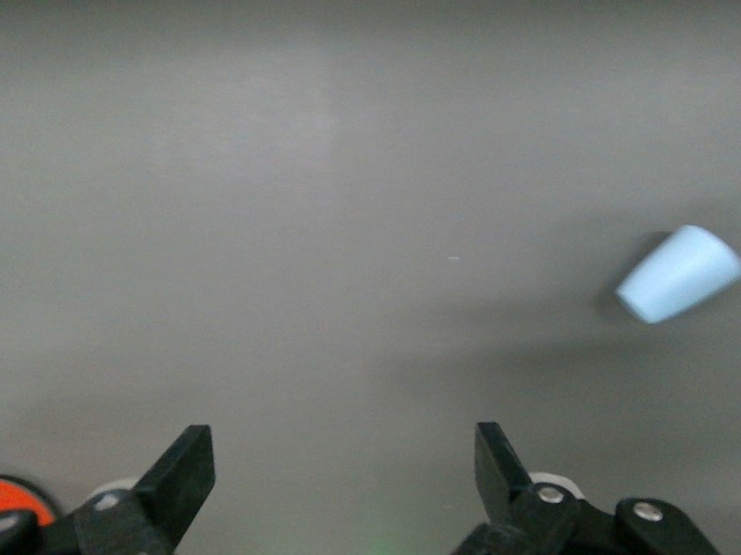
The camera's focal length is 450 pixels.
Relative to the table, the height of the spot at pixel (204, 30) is 0 in.
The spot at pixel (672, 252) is 2 in above the table.
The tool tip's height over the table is 16 in.
